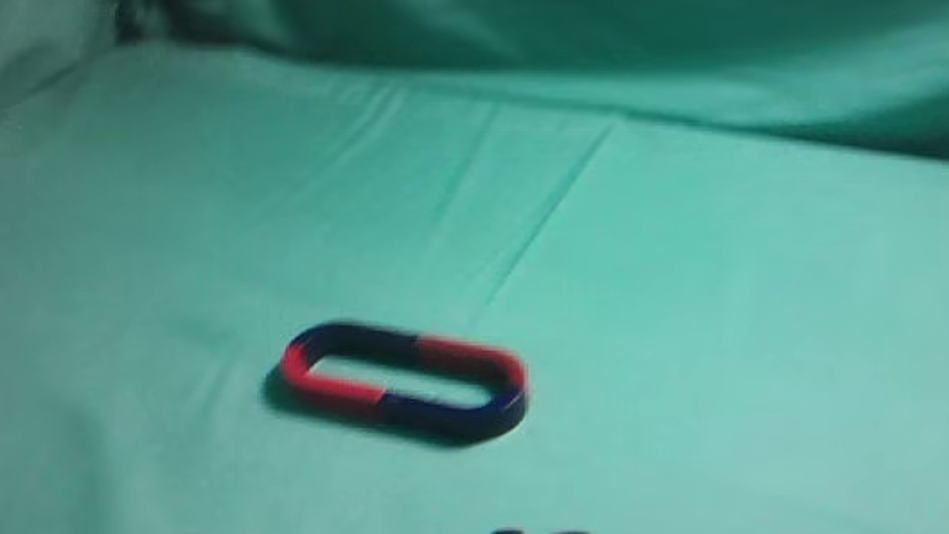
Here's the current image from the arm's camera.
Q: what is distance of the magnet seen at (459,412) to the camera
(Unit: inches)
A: The camera is 19.9 inches from the magnet seen at (459,412).
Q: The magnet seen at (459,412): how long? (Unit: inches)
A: Approximately 6.3 inches.
